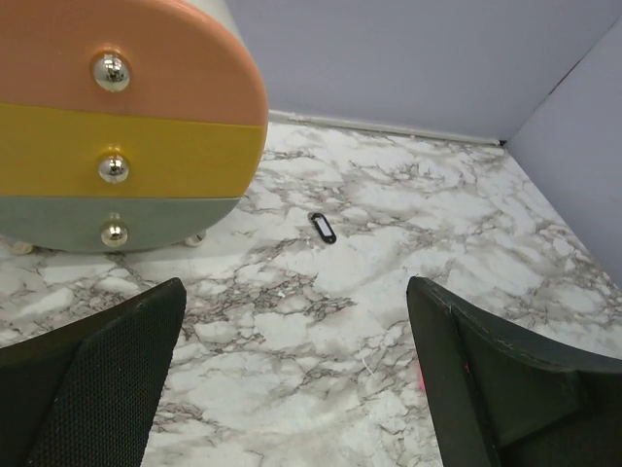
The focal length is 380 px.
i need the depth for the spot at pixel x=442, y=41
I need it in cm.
About 63.1cm.
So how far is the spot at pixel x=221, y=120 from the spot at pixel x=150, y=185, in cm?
About 8.1cm.
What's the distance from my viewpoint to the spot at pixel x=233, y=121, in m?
About 0.285m.
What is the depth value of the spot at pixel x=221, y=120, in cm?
About 28.1cm.
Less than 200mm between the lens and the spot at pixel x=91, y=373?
Yes.
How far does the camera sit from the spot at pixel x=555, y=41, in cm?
About 70.7cm.
